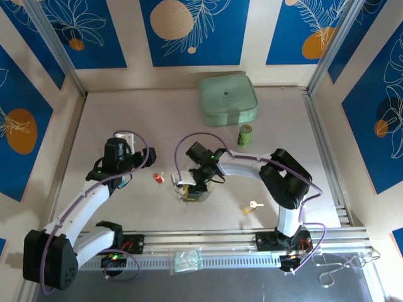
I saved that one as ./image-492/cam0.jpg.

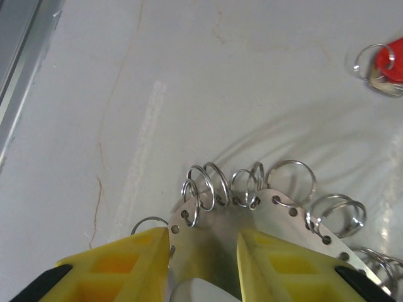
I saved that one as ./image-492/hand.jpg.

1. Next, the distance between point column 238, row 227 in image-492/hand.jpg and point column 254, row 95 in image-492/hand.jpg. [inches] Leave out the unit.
2.8
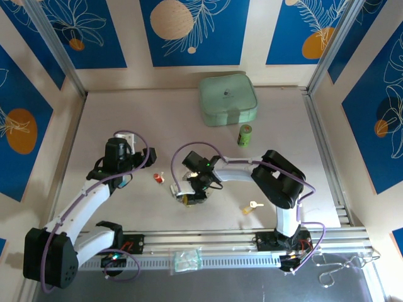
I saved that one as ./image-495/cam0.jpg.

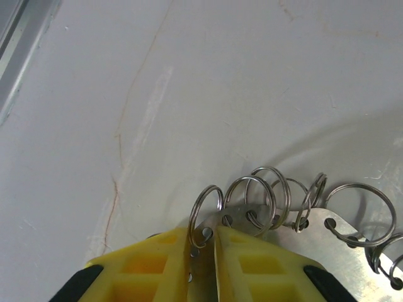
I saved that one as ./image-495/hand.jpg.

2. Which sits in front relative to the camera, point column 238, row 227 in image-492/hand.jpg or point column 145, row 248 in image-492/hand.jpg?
point column 145, row 248 in image-492/hand.jpg
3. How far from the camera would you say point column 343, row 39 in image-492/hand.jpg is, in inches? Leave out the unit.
5.3
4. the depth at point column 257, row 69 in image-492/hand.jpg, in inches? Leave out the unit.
5.4
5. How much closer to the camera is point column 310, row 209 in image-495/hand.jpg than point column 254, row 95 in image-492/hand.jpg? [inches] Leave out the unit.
1.5
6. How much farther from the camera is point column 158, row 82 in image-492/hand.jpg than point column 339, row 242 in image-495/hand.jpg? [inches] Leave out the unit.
2.0
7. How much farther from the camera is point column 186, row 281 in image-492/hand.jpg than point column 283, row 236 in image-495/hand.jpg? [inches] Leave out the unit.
0.9
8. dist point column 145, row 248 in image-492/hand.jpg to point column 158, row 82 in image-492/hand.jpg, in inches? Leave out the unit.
3.9
